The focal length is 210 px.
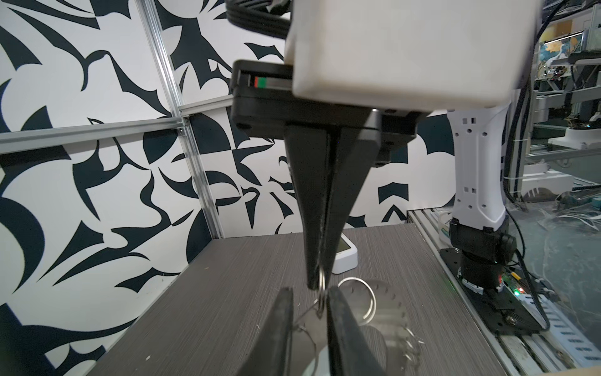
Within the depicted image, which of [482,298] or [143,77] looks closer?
[482,298]

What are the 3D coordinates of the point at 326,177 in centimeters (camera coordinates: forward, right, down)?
(10.2, 0.9, -0.1)

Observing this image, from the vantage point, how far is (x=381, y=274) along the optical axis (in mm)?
492

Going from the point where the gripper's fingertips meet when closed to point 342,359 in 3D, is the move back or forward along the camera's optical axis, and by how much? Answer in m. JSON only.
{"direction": "back", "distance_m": 0.036}

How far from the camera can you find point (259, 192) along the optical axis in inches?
30.67

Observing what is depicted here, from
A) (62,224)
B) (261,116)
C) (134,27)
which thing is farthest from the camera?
(134,27)

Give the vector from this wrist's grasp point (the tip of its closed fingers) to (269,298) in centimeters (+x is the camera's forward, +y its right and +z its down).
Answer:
(38.9, -8.9, 20.4)

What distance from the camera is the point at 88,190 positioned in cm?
46.5

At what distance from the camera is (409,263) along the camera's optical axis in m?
0.507

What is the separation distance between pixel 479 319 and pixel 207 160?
83.1cm

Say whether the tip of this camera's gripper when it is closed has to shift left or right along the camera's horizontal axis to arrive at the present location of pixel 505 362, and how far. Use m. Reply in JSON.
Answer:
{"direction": "right", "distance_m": 0.284}

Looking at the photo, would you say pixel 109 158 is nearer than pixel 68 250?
No

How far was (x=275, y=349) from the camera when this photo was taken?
0.061 metres

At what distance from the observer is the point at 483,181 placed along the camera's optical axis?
1.101ft

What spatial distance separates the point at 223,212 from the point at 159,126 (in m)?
0.353

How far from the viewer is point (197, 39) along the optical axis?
0.655m

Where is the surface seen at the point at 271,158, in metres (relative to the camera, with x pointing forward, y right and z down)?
(0.734, -0.128, -0.069)

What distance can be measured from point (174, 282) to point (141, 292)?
7.4cm

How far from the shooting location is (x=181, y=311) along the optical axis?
0.495m

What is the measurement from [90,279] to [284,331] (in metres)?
0.617

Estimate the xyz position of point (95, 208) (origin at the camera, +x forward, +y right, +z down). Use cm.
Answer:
(47.4, -48.1, 6.1)

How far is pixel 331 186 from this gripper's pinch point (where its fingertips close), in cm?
5.0

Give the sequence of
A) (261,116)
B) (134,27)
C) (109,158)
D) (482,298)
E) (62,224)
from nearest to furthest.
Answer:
(261,116) → (482,298) → (62,224) → (109,158) → (134,27)

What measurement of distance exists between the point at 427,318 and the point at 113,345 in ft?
2.105

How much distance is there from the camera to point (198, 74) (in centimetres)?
68.5

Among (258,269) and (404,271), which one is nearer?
(404,271)

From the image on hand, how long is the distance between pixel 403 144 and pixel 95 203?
2.113ft
